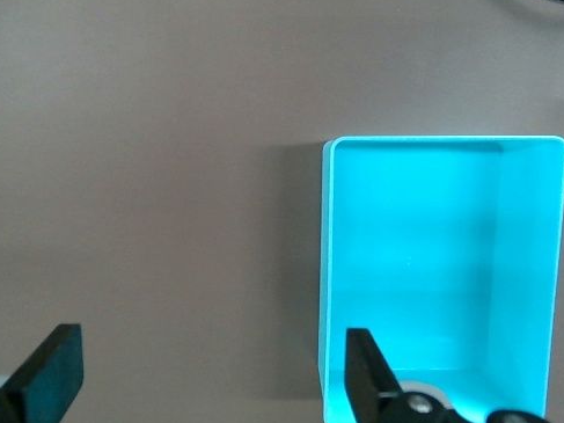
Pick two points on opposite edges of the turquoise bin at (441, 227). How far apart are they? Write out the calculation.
True size ≈ 31.4 cm
Edges: (440, 388), (445, 136)
Size in pixels = √((445 − 440)² + (388 − 136)²) = 252 px
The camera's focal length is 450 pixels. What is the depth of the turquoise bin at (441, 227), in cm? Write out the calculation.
Depth = focal length × true size ÷ size in pixels = 450 × 31.4 ÷ 252 = 56.1 cm
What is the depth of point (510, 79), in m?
0.536
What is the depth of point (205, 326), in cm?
57.3
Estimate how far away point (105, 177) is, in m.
0.549
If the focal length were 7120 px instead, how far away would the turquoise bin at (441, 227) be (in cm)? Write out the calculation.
Depth = focal length × true size ÷ size in pixels = 7120 × 31.4 ÷ 252 = 887.2 cm
